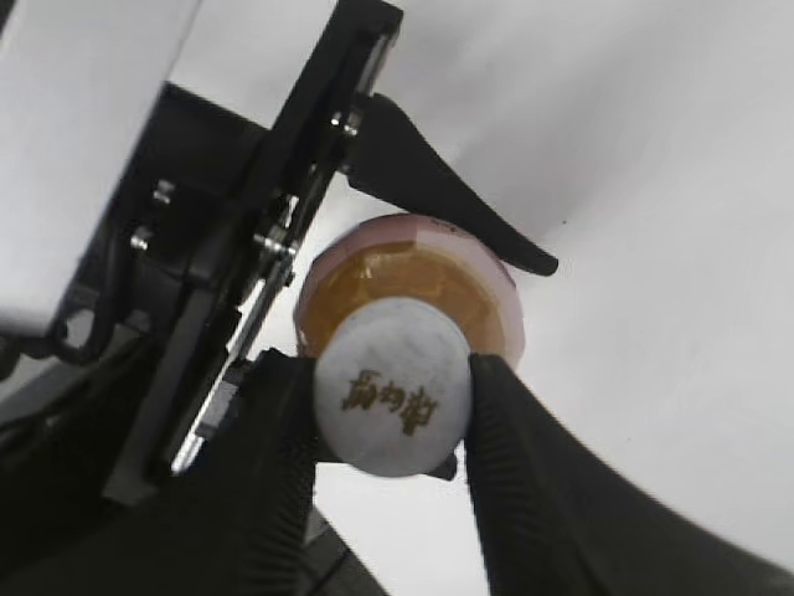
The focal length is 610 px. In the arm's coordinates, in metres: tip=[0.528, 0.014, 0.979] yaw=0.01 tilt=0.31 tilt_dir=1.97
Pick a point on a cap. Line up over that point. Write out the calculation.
Cap: at (392, 385)
Going straight down, the gripper lands at: (393, 403)
Offset right in the picture ≈ 0.001 m
Offset up in the picture ≈ 0.008 m
Picture right, in the arm's axes = (cos(yaw), sin(yaw)) = (cos(0.01), sin(0.01)) = (1.000, 0.010)
Picture up, in the arm's axes = (-sin(yaw), cos(yaw)) = (-0.010, 1.000)
Move = offset right * picture right + offset up * picture up = 0.001 * (1.000, 0.010) + 0.008 * (-0.010, 1.000) = (0.001, 0.008) m
New position = tip + move = (0.528, 0.014) + (0.001, 0.008) = (0.529, 0.022) m
Length of the move = sqrt(0.001^2 + 0.008^2) = 0.008 m
Lined up before the move (within 0.02 m)? 0.008 < 0.02, so yes
